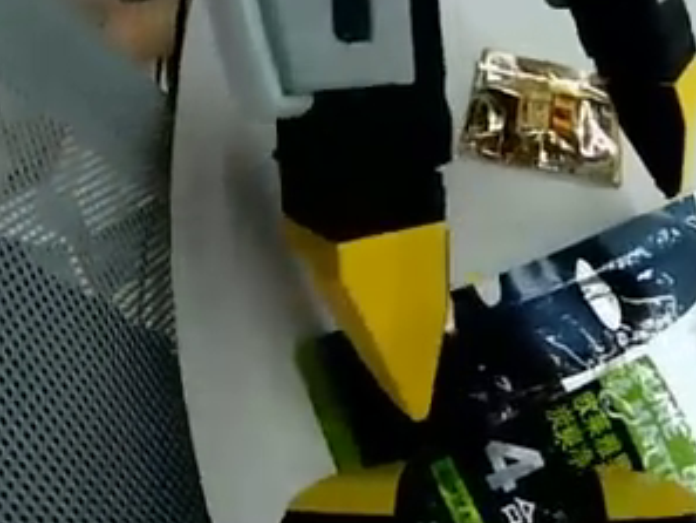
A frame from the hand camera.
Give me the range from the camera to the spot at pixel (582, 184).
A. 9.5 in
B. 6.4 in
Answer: B
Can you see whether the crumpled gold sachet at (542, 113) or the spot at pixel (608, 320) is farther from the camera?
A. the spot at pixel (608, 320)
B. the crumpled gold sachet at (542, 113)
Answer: B
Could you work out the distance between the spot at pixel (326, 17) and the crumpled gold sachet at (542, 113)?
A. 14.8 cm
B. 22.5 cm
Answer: A
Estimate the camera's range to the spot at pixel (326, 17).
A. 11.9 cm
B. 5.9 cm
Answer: B
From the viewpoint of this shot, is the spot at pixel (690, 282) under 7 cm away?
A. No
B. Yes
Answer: A
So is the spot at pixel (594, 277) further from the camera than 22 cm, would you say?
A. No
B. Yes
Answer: A
